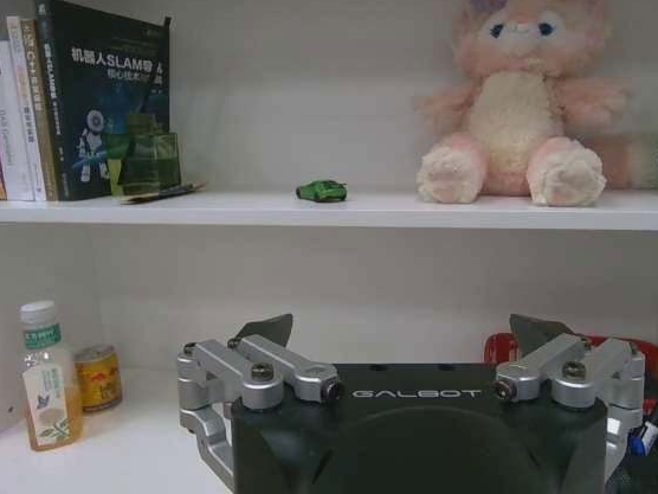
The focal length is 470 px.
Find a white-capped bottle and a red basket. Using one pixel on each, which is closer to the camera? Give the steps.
White-capped bottle: at (53, 399), depth ≈ 64.1 cm
Red basket: at (501, 348), depth ≈ 71.2 cm
Comparison: 64.1 < 71.2
Closer: white-capped bottle
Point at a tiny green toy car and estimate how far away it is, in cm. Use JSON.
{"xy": [322, 191], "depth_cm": 54.5}
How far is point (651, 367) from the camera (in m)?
0.657
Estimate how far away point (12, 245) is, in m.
0.702
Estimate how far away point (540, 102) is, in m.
0.548
